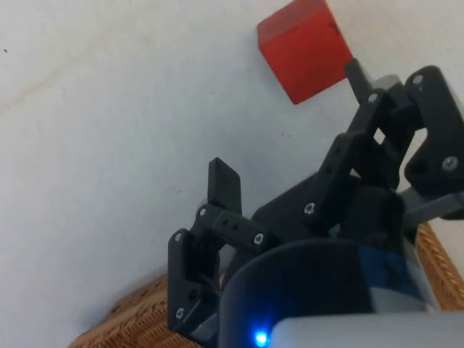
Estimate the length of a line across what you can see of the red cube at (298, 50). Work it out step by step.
True size ≈ 4.7 cm
Edge pixels: (270, 66), (338, 29)
Size in the image = sqrt((338 - 270)^2 + (66 - 29)^2) = 77 px
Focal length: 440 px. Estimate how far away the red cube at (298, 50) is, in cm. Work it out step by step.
Distance = focal length * true size / size in the image = 440 * 4.7 / 77 = 26.9 cm
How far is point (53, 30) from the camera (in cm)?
33.3
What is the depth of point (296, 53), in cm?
28.3
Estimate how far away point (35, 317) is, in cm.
53.6
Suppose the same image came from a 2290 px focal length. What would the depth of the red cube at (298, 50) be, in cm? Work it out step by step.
Distance = focal length * true size / size in the image = 2290 * 4.7 / 77 = 139.8 cm
